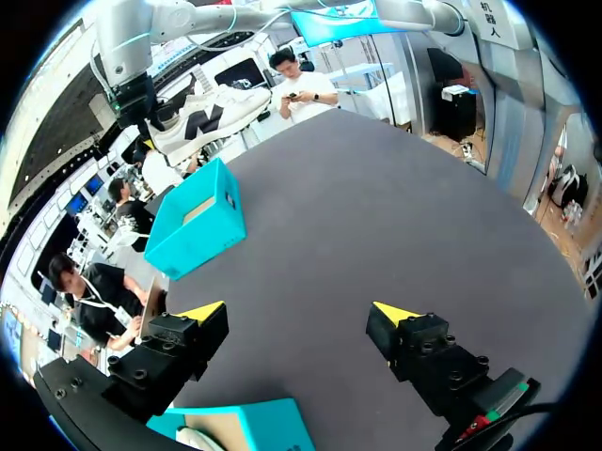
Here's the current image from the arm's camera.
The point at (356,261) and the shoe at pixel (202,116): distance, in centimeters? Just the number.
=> 42.6
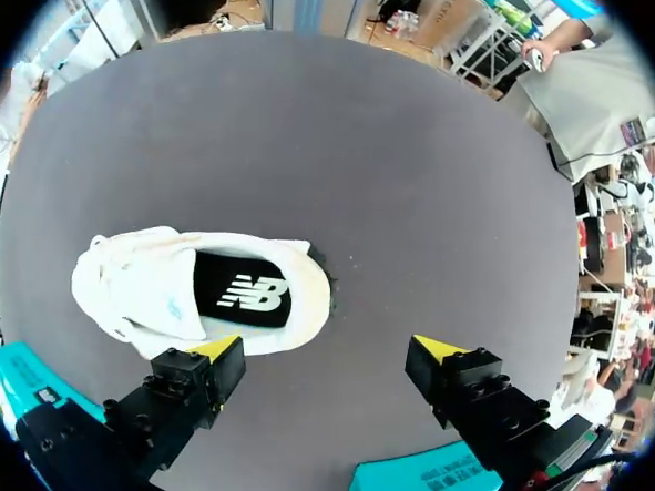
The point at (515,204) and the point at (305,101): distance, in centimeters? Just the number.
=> 36.6
